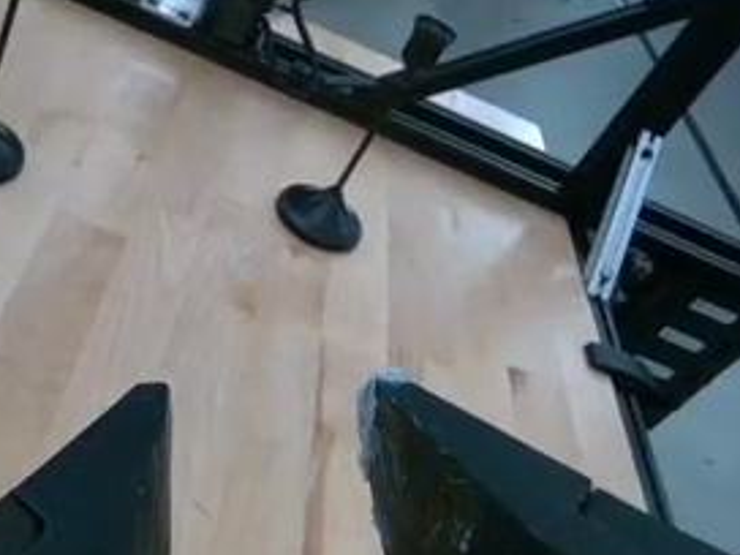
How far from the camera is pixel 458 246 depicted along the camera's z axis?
0.749 metres

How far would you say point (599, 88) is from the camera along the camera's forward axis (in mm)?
3617

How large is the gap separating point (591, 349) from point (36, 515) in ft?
2.238

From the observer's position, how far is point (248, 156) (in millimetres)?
694

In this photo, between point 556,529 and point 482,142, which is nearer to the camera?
point 556,529

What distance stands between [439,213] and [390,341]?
19.4cm

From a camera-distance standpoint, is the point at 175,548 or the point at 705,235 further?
the point at 705,235

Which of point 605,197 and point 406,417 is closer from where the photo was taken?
point 406,417

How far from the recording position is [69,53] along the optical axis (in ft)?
2.222

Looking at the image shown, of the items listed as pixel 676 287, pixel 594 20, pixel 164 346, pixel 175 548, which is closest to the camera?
pixel 175 548

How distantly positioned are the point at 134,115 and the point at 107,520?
628mm

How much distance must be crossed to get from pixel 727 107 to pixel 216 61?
439.9 centimetres

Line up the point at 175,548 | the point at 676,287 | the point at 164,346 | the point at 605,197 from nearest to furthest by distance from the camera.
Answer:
the point at 175,548
the point at 164,346
the point at 605,197
the point at 676,287

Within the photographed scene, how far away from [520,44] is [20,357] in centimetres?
53.1

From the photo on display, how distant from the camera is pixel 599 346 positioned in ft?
2.389

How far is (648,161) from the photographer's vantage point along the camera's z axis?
0.835 m

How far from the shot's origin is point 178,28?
2.516ft

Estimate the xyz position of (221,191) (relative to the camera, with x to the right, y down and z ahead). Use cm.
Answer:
(-10.9, -6.3, 64.0)

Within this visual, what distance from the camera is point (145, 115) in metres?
0.664

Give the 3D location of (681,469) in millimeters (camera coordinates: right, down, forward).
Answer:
(732, 463, 2344)

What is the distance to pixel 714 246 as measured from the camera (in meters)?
0.942

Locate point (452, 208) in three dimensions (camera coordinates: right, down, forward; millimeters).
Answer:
(67, -60, 795)

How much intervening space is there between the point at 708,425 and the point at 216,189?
2.202 m
